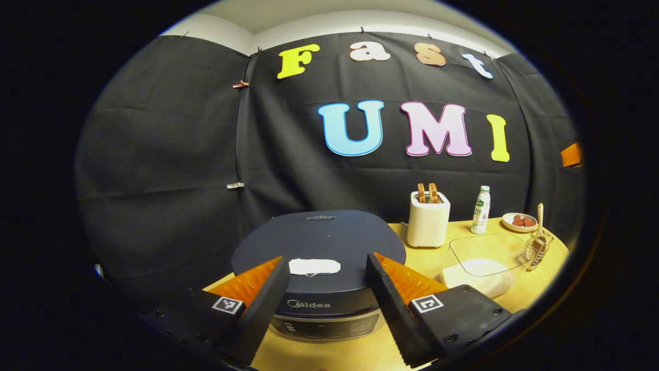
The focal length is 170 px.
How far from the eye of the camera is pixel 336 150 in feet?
2.670

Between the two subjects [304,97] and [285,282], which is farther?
[304,97]

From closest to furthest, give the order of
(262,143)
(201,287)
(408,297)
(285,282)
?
(408,297), (285,282), (201,287), (262,143)

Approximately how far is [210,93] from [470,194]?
148.6cm

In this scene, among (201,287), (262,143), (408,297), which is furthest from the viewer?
(262,143)

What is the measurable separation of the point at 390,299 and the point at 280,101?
1.031 meters

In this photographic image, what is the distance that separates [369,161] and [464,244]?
58.0 centimetres

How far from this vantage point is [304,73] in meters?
0.781

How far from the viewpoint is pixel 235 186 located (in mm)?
860

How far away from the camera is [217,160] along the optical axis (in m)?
0.751

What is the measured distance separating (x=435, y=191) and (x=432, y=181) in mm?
277

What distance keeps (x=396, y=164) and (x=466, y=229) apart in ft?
1.515

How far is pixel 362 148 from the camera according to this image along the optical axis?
0.783 metres

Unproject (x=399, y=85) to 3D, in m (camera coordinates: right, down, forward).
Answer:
(0.360, -0.581, 0.685)

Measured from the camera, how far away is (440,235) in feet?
1.406

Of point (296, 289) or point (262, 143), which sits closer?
point (296, 289)

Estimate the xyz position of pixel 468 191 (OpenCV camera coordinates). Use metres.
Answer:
(0.686, 0.029, 0.638)

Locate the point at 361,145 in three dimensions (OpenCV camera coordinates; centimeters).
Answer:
(15.0, -21.7, 78.3)

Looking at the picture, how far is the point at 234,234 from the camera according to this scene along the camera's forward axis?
0.829 m

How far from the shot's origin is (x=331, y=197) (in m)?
0.843

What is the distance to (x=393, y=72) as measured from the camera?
67.7cm

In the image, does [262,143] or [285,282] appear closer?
[285,282]

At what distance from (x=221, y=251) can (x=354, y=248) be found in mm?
863
